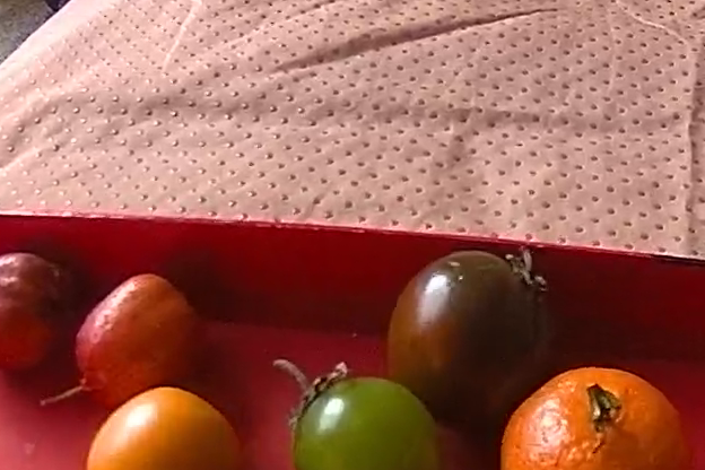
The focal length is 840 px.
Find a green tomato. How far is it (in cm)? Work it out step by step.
Location: (363, 443)
Endpoints: (292, 443), (431, 416)
Size in pixels = sqrt((431 - 292)**2 + (443 - 416)**2) = 142 px
True size ~ 3.0 cm
Depth = focal length * true size / size in pixels = 840 * 3.0 / 142 = 17.7 cm
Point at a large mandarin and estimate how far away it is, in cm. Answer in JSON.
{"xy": [594, 454], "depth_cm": 16.3}
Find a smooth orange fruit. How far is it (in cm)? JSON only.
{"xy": [163, 460], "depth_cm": 16.7}
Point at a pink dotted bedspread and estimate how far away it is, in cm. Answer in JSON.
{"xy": [547, 53], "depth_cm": 30.1}
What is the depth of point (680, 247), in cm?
24.5
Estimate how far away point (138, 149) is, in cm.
27.0
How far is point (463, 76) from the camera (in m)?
0.293
